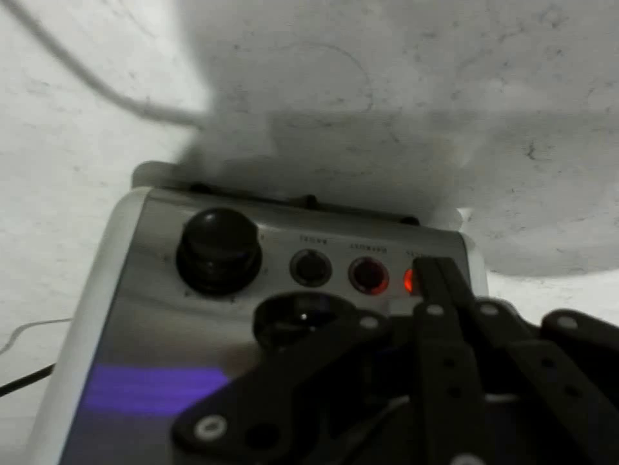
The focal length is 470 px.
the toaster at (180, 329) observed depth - 15.9 centimetres
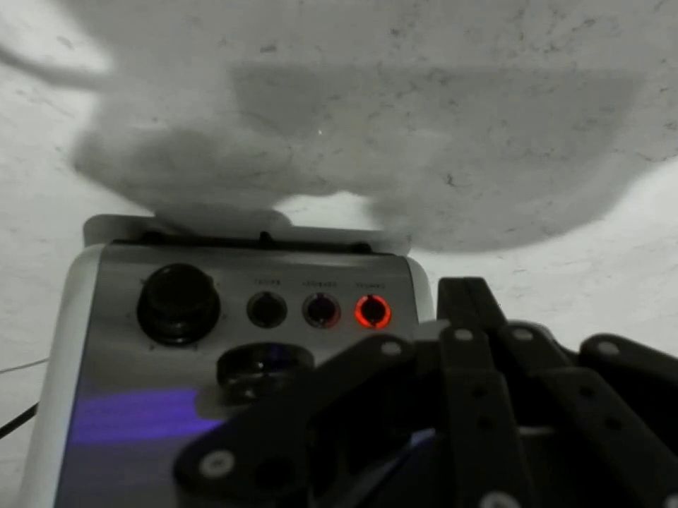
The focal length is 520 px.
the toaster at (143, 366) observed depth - 19.2 centimetres
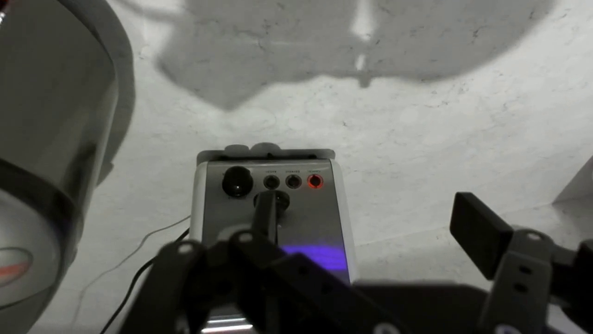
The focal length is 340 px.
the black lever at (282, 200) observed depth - 32.7 centimetres
